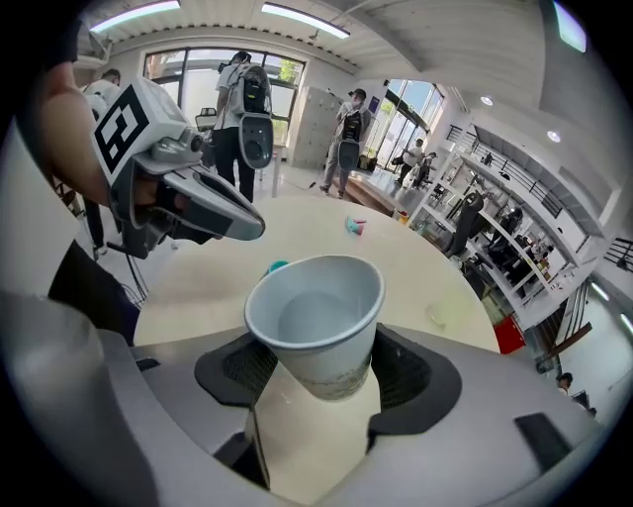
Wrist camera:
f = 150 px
Depth comparison between the surface at 191,274 and the paper cup at 315,312: which is farther? Answer in JSON.
Answer: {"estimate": "surface at 191,274"}
What's the spatial distance between the paper cup at 315,312 and the surface at 300,329 (centimeters)? Answer in JSON.
Answer: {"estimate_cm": 1.5}
the camera and the surface at 401,208 less than 430 centimetres apart? Answer in JSON.
Answer: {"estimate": true}
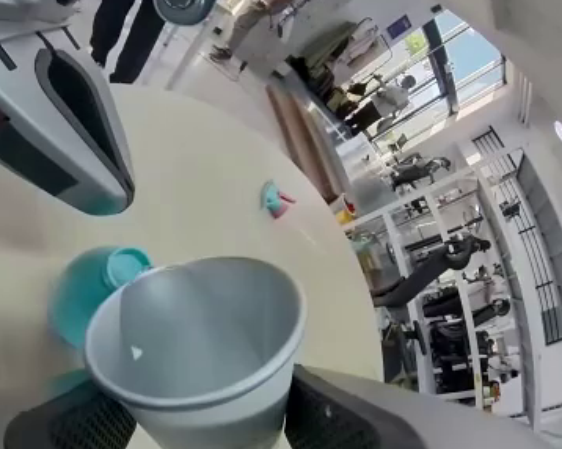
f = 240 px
Depth comparison between the cup at 200,346 and the surface at 229,181: which is farther? Answer in JSON.
Answer: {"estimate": "surface at 229,181"}
What's the spatial distance between the surface at 229,181 and the cup at 200,346 (centimeters)? Answer in JSON.
Answer: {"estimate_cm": 36.1}
the camera and the surface at 176,233 less than 20 centimetres apart? Answer in JSON.
Answer: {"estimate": false}
